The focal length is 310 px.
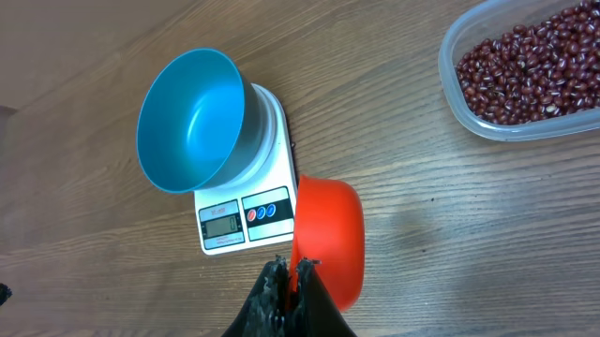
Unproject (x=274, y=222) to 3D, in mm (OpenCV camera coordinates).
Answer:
(-28, 66, 363)

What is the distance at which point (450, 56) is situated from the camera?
25.2 cm

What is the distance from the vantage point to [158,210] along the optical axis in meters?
0.485

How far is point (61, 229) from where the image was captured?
0.607 m

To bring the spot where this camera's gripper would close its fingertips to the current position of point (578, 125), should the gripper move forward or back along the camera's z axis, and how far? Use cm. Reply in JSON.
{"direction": "forward", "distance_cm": 11.2}

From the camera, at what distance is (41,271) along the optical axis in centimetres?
61.3

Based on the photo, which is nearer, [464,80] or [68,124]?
[464,80]

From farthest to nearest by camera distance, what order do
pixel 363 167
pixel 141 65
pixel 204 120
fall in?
pixel 141 65
pixel 204 120
pixel 363 167

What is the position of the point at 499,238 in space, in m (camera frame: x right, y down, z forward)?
(0.182, 0.065, 0.272)

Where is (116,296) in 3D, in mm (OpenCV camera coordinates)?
(-296, 213, 495)

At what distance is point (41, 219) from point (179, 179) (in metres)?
0.505

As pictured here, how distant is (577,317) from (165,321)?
46.9 centimetres

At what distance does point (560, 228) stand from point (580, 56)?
0.139m

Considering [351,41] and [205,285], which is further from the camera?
[205,285]

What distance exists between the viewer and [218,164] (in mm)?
396

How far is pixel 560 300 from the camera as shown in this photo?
24.6 centimetres

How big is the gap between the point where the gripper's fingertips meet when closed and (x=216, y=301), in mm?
357

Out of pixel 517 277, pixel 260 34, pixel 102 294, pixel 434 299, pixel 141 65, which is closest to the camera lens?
pixel 517 277

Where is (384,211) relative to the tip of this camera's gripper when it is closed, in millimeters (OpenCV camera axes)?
(93, 12, 229)

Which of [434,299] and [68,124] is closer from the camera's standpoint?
[434,299]

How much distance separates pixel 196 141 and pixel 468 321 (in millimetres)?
369

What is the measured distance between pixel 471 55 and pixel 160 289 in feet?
1.624

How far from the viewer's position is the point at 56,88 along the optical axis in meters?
0.729

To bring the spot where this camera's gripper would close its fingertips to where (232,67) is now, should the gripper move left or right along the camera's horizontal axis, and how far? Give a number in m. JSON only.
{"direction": "left", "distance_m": 0.073}

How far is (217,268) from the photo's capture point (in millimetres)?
411

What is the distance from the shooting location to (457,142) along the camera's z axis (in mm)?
303
